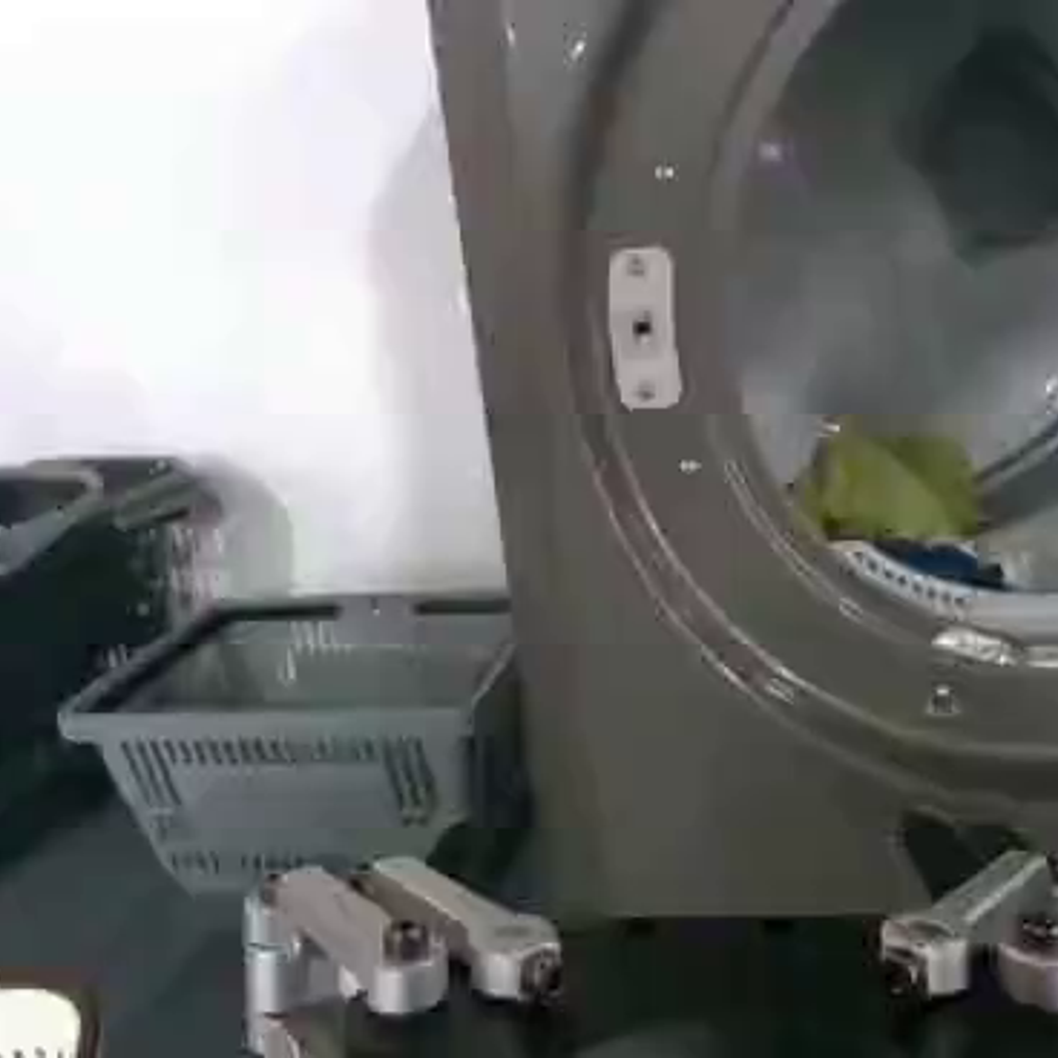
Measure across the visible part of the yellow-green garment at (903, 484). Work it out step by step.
Real size ≈ 2.1 cm
Endpoints: (800, 481), (976, 487)
Size in the image = sqrt((976 - 800)^2 + (487 - 481)^2) = 176 px
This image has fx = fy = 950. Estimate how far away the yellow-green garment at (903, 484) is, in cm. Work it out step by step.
Depth = focal length * real size / size in the image = 950 * 2.1 / 176 = 11.3 cm
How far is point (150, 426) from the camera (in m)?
0.132
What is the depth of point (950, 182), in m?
0.113
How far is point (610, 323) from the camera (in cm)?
5.4
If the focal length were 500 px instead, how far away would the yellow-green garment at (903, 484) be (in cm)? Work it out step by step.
Depth = focal length * real size / size in the image = 500 * 2.1 / 176 = 6.0 cm
